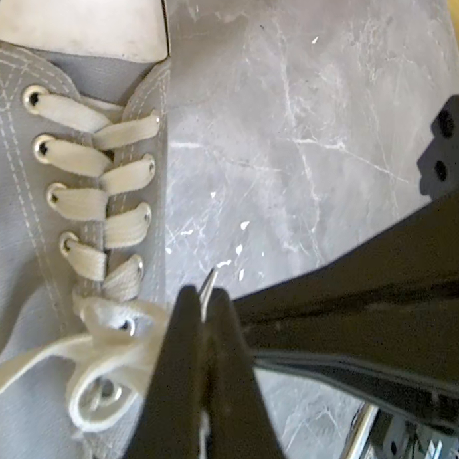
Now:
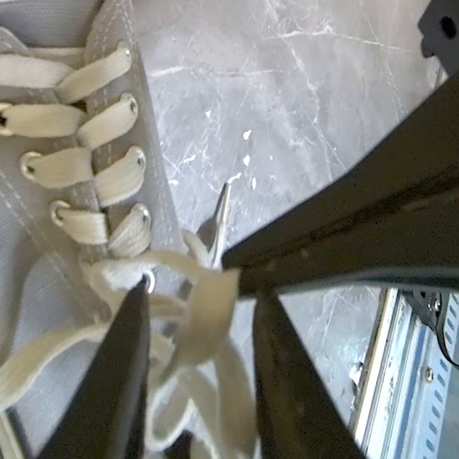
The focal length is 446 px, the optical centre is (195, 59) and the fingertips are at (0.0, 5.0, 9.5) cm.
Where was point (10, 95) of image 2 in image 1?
[56, 130]
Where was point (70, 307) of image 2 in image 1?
[53, 335]
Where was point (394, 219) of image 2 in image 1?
[358, 315]
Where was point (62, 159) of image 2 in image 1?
[83, 196]
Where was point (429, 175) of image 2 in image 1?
[393, 282]
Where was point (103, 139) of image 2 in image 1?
[120, 188]
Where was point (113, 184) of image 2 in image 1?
[120, 230]
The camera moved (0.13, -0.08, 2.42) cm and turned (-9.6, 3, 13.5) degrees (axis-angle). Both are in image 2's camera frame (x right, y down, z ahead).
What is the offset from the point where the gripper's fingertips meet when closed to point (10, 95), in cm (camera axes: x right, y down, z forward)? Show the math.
Same point in image 1: (56, 130)
Lens distortion: small
With the camera's turn undone = (56, 130) rotated by (9.6, -3, -13.5) degrees = (45, 89)
Parallax in x = 45 - 10 = 35 px
Pixels from centre = 45 - 195 = -150 px
Depth = (focal length · move right - pixels from centre · move ahead) / parallax = (446 · 0.13 - (-150) · 2.42) / 35 = (57.98 - (-363)) / 35 = 420.98 / 35 = 12.0 cm
Right of the camera = (x - centre x) · depth / focal length = (10 - 195) · 12.0 / 446 = -5.0 cm
Down from the camera = (y - centre y) · depth / focal length = (95 - 59) · 12.0 / 446 = 1.0 cm
Offset = (right, down, depth) - fingertips = (-5.0, 1.0, 12.0) - (0.0, 5.0, 9.5) = (-5.0, -4.0, 2.5) cm
If I closed now, would that point be between the fingertips? no
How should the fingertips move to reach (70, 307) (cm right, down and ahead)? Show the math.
Same point in image 1: (53, 335)
Lens distortion: small
With the camera's turn undone = (53, 335) rotated by (9.6, -3, -13.5) degrees = (96, 269)
Parallax in y = 269 - 307 = -38 px
Pixels from centre = 269 - 59 = 210 px
Depth = (focal length · move down - pixels from centre · move ahead) / parallax = (446 · (-0.08) - 210 · 2.42) / (-38) = (-35.68 - 508.2) / (-38) = -543.88 / (-38) = 14.3 cm
Right of the camera ≈ -4.0 cm
Down from the camera ≈ 7.5 cm
Offset = (right, down, depth) - fingertips = (-4.0, 7.5, 14.3) - (0.0, 5.0, 9.5) = (-4.0, 2.5, 4.8) cm
If I closed now, would that point be between the fingertips? no
